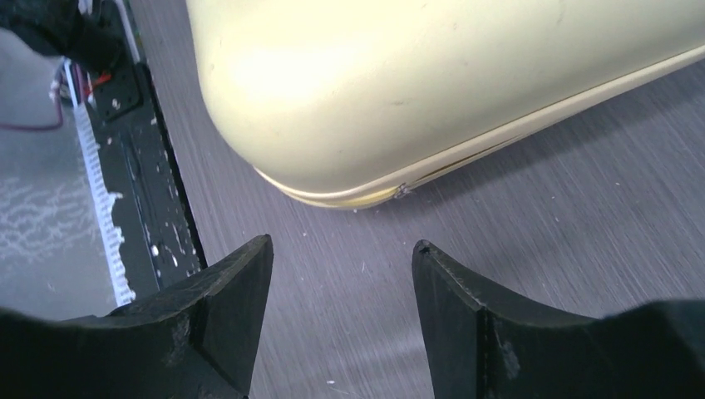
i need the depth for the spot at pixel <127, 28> In this image, the depth of the spot at pixel <127, 28> is roughly 53.3 centimeters.
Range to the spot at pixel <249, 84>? The distance between the lens and the spot at pixel <249, 84> is 19.3 centimeters.
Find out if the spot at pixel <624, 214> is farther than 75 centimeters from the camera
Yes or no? no
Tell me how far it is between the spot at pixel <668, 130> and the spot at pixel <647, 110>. Measured in 3D, the distance from the spot at pixel <668, 130> to the spot at pixel <647, 110> is 2.6 centimeters.
